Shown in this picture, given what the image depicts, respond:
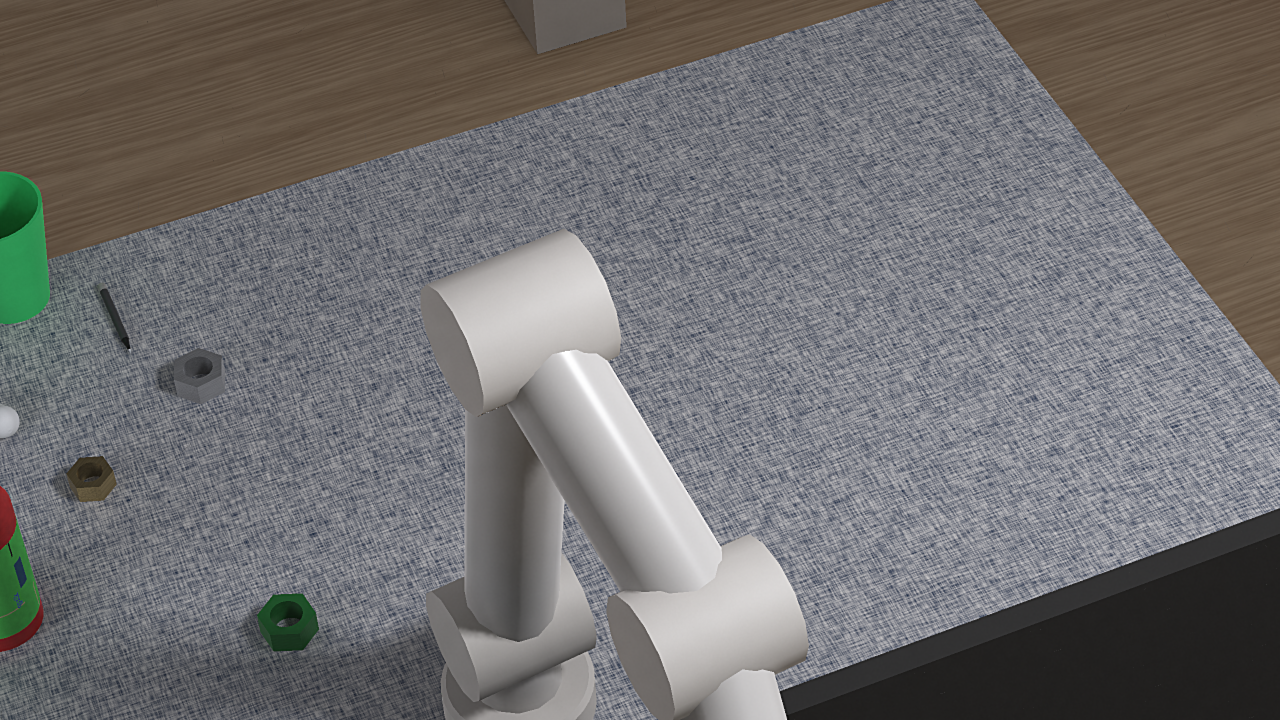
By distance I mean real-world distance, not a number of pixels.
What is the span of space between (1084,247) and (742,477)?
0.382m

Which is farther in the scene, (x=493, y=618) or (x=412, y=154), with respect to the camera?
(x=412, y=154)

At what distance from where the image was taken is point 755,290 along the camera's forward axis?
7.936 feet

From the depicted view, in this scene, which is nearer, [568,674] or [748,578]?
[748,578]

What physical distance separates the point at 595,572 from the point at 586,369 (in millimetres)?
514

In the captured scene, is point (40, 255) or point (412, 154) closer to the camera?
point (40, 255)

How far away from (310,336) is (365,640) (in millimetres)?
325

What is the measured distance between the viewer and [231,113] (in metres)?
4.005

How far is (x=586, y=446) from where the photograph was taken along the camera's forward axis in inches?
67.87

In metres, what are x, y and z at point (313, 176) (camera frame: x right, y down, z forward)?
(-0.439, -0.247, 3.910)

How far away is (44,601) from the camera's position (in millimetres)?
2220

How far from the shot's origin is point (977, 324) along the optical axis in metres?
2.382

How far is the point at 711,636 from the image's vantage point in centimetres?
171.7

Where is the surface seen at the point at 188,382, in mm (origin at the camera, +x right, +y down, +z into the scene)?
(-364, 18, 2344)

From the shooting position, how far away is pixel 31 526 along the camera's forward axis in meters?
2.272

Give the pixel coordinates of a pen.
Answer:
(114, 315)

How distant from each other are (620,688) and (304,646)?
0.790ft

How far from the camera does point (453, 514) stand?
226.4cm
